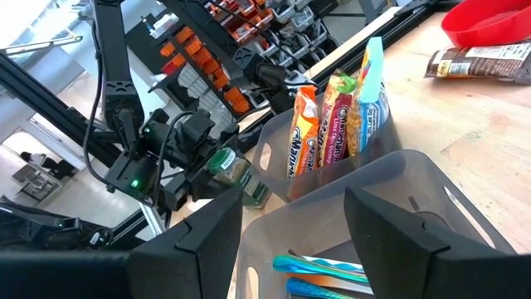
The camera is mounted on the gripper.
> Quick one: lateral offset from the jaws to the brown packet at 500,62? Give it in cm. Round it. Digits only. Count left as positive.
-28
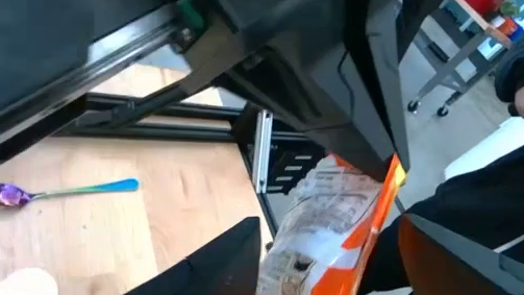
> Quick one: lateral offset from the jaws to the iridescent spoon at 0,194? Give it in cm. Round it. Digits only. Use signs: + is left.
+34
